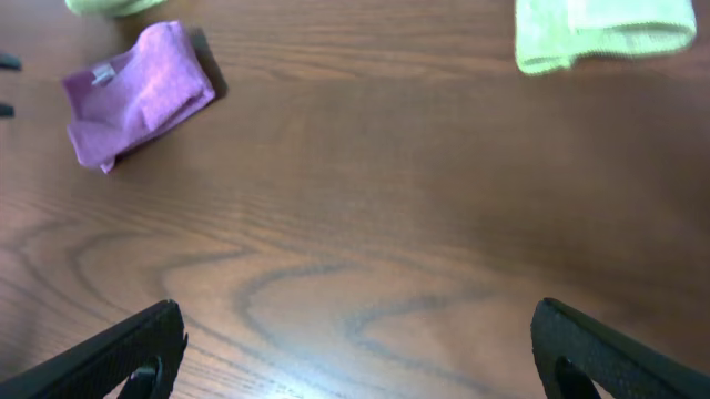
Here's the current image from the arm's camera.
Prompt: Which is further into the scene, point (128, 335) or point (260, 109)?
Response: point (260, 109)

Prompt: How far is point (436, 131) from where the picture was taken? (Unit: mm) Leave out the unit.
Response: 306

Prompt: Which would the camera see as farther away: point (163, 73) or point (399, 370)?
Response: point (163, 73)

Prompt: Estimate depth: point (407, 300). (Unit: mm) Leave out the unit.
Response: 263

Prompt: At what distance from the camera does point (447, 211) appear? (Unit: mm) Leave out the unit.
Response: 279

Prompt: What's the distance between point (436, 131) and point (447, 211)? (Unit: mm) Leave out the unit.
Response: 72

Prompt: What distance is there between point (260, 109) and point (399, 370)? (Unit: mm) Leave out the unit.
Response: 278

Prompt: Using depth, how far is point (128, 335) from point (163, 73)? (Unit: mm) Leave out the unit.
Response: 375

